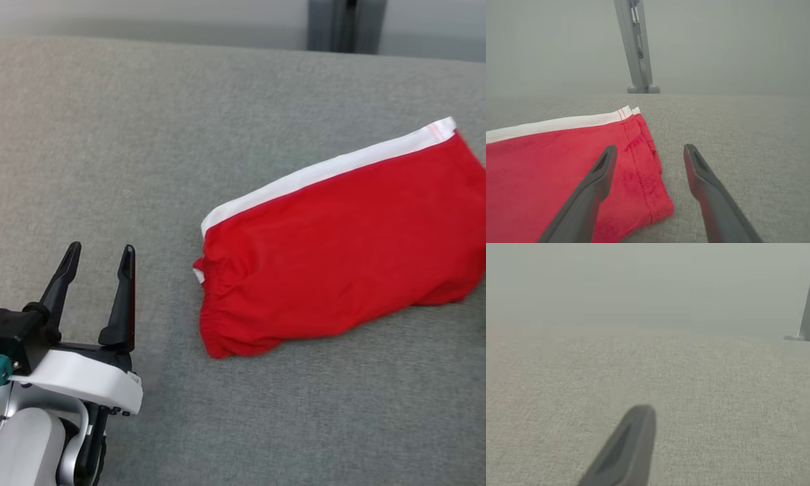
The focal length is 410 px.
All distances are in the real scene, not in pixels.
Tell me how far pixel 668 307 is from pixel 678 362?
1.189 feet

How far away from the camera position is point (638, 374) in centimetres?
32.9

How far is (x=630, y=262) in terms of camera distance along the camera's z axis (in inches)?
26.45

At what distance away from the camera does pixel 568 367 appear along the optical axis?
0.342m

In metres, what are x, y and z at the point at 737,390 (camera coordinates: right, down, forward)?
(0.067, 0.019, 0.304)

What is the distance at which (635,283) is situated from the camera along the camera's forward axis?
0.690 metres

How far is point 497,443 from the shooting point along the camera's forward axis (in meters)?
0.264

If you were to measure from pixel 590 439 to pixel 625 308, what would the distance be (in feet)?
1.561

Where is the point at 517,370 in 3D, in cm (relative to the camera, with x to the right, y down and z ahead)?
(-9.6, 0.5, 34.2)

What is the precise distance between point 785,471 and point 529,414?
0.168 m

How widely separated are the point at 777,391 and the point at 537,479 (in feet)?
0.574

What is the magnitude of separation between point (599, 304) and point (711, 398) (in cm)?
46.3

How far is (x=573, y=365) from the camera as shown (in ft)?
1.132

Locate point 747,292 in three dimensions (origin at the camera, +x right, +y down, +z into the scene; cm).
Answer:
(16.0, -11.8, 65.5)

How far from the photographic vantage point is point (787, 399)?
290 mm

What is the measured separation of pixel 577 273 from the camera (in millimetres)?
702

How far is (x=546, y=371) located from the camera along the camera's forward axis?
13.30 inches
